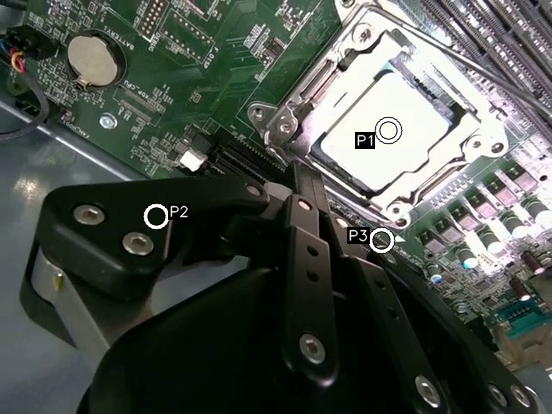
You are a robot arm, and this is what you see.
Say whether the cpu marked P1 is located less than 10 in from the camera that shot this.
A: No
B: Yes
B
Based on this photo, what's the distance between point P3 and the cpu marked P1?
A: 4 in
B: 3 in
B
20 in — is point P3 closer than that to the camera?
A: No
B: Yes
B
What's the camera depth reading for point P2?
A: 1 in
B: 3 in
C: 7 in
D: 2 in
B
